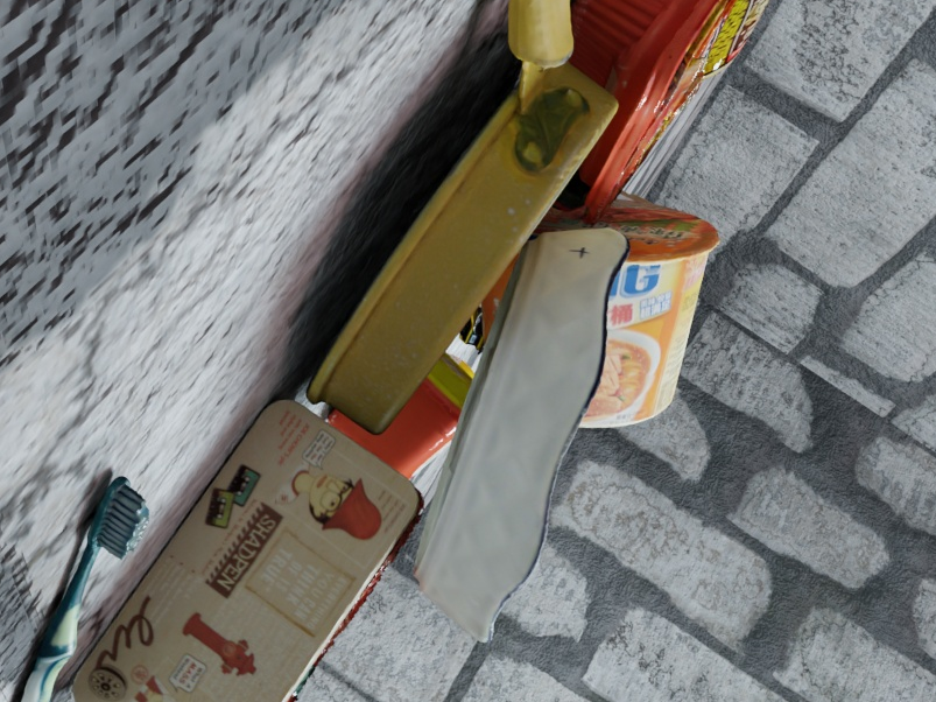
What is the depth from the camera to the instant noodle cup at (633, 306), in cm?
67.1
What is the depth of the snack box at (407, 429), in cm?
65.7
